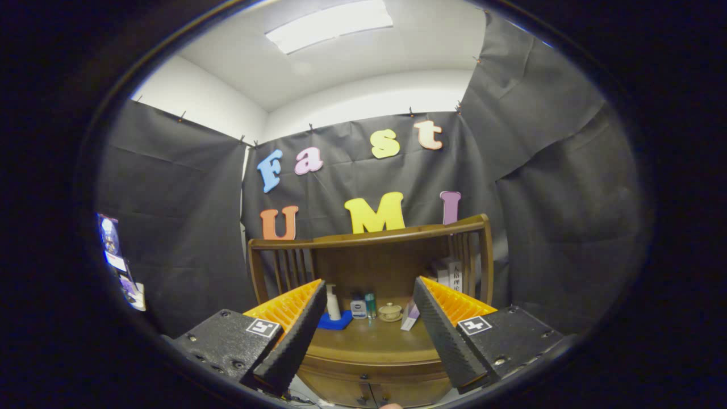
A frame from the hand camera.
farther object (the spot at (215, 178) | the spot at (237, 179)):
spot at (237, 179)
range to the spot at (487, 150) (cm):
90.0
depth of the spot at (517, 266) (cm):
67.7
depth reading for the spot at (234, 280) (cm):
87.6
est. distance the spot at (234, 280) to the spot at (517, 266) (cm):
172.3
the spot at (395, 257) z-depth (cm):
63.9
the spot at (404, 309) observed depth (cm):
58.8
